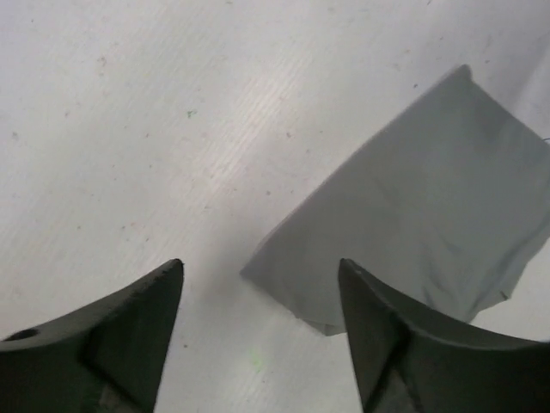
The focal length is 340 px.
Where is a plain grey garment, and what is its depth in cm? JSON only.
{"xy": [438, 206], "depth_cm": 25.3}
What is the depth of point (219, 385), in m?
0.229
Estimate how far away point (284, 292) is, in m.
0.237
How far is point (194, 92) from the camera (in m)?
0.232
